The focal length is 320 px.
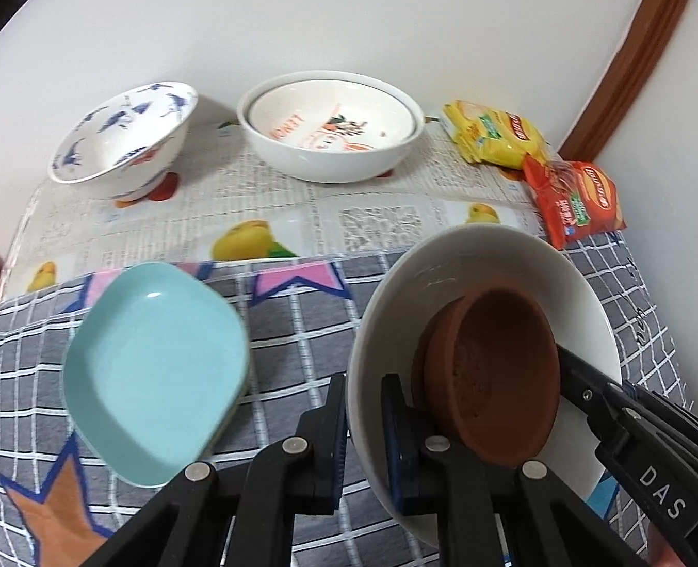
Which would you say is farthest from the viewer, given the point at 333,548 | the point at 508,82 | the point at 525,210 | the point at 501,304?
the point at 508,82

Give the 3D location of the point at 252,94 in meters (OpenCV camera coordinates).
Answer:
(-0.111, -0.215, 0.302)

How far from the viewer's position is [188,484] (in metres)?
0.057

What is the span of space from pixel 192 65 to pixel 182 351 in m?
0.341

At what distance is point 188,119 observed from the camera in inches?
10.06

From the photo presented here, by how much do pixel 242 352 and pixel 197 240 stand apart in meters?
0.140

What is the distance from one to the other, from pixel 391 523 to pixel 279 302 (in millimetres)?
187

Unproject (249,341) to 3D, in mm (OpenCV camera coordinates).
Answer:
(-75, 43, 228)

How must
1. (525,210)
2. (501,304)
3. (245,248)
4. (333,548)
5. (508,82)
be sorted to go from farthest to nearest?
(508,82) > (525,210) > (245,248) > (333,548) > (501,304)

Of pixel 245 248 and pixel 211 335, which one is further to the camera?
pixel 245 248

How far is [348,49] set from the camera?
33.2cm

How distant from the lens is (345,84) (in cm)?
35.2

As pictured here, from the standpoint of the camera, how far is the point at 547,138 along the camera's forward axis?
51.8cm

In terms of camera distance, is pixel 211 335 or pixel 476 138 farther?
pixel 476 138

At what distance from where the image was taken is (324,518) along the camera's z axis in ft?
0.547

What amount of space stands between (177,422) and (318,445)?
0.161 m

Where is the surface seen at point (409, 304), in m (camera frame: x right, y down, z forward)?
(0.021, 0.007, 0.111)

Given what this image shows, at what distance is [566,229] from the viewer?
0.305 meters

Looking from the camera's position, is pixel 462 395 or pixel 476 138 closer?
pixel 462 395

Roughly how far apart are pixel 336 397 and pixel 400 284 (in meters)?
0.042

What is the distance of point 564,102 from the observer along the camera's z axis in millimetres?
434

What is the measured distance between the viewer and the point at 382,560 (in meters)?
0.156

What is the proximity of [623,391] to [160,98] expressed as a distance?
48.5 cm
